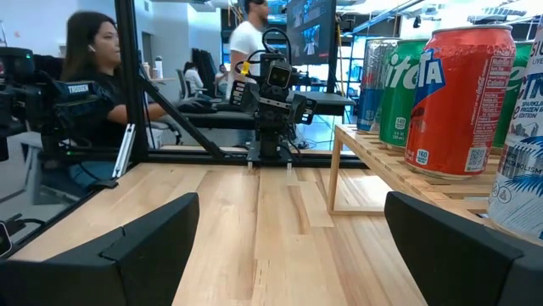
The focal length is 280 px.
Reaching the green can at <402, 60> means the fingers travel 13.3 cm right, 4.6 cm up and 22.0 cm forward.
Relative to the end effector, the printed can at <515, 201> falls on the right.
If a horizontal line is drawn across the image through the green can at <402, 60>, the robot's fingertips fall below it.
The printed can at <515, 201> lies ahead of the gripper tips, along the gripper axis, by 4.1 cm.
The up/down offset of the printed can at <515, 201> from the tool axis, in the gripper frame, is 2.4 cm down.
